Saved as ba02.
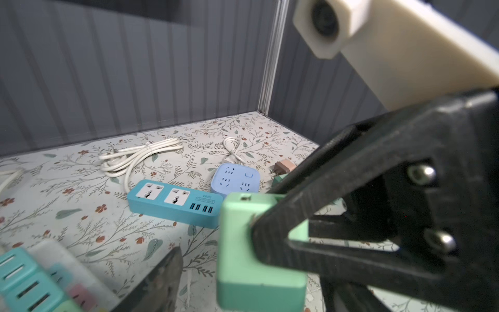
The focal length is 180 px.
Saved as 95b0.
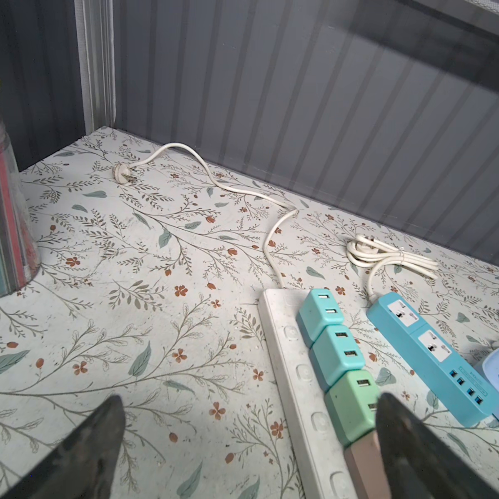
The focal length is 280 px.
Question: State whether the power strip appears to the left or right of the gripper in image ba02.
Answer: Left.

